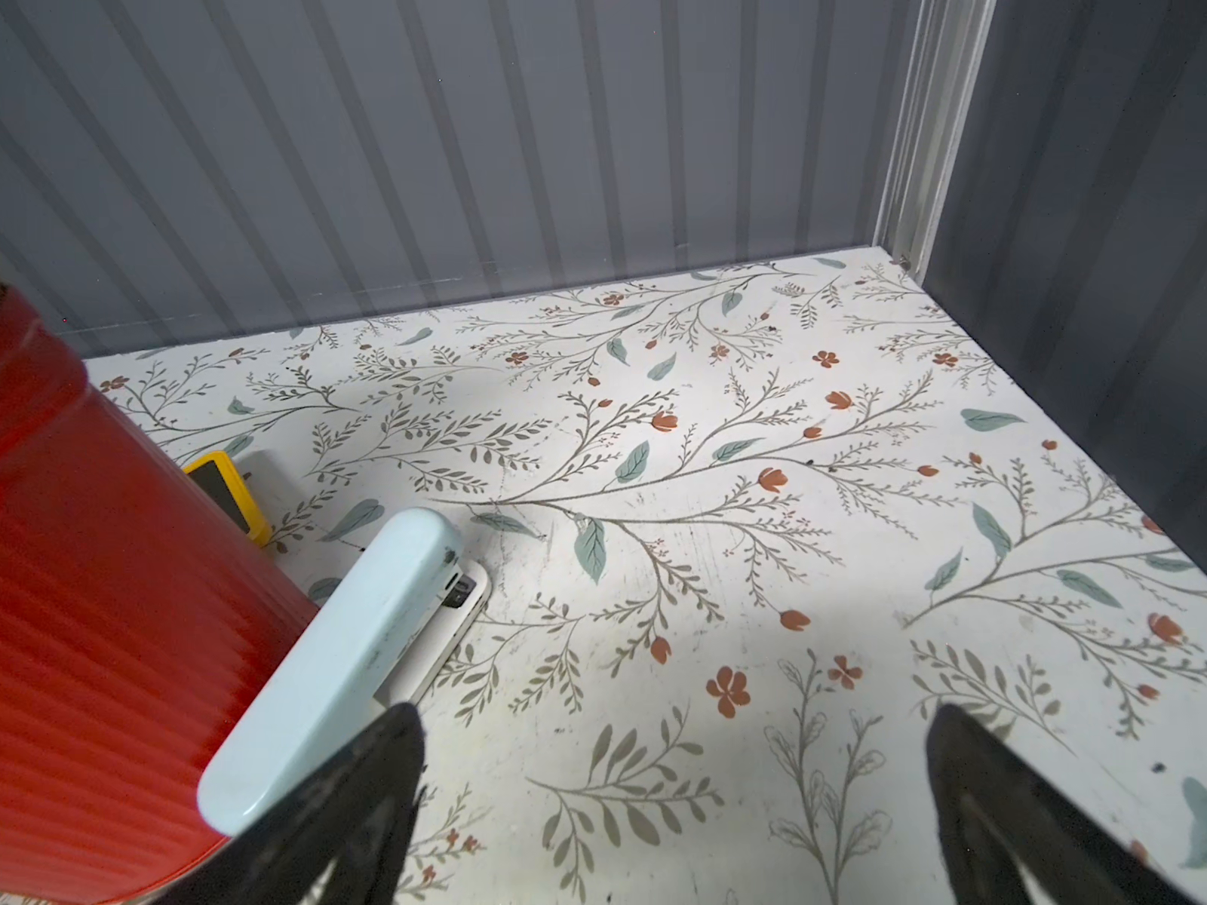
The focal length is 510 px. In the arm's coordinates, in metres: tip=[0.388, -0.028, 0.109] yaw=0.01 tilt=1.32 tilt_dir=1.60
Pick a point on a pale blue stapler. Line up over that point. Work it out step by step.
Pale blue stapler: pixel (331, 673)
Going straight down, the gripper lands at: (688, 866)
Offset right in the image ≈ -0.116 m
Offset up in the image ≈ 0.041 m
Image right, in the arm's axes = (cos(yaw), sin(yaw)) = (cos(0.01), sin(0.01)) = (1.000, 0.010)
Image up, in the arm's axes = (-sin(yaw), cos(yaw)) = (-0.010, 1.000)
Move = offset right × image right + offset up × image up = -0.116 × (1.000, 0.010) + 0.041 × (-0.010, 1.000) = (-0.116, 0.040) m
Target = tip + move = (0.388, -0.028) + (-0.116, 0.040) = (0.272, 0.012) m
Distance to move = √((-0.116)² + 0.040²) = 0.123 m
Lined up before moving (within 0.02 m)? 0.123 ≥ 0.02, so no
